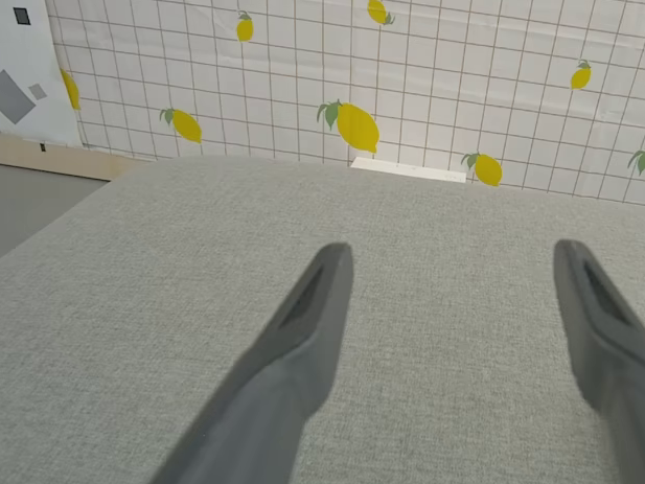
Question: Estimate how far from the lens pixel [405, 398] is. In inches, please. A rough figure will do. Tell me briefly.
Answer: Roughly 9 in from the viewpoint.

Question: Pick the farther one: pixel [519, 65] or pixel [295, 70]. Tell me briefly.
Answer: That's pixel [295, 70].

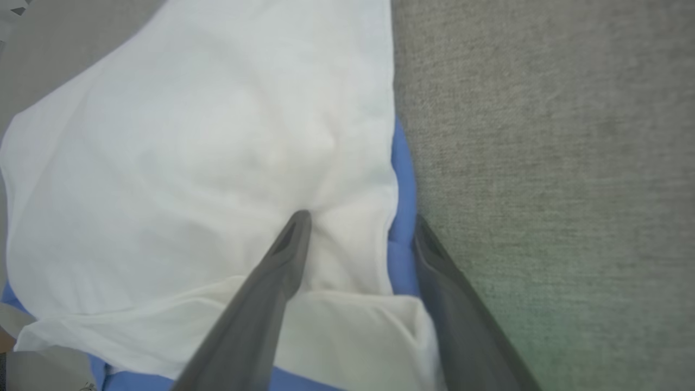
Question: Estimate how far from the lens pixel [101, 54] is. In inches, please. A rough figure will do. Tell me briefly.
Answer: Roughly 7 in from the viewpoint.

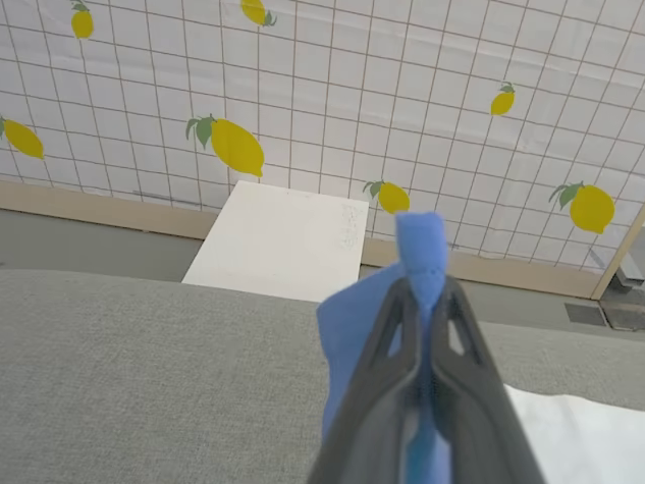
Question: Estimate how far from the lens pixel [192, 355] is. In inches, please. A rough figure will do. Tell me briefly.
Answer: Roughly 12 in from the viewpoint.

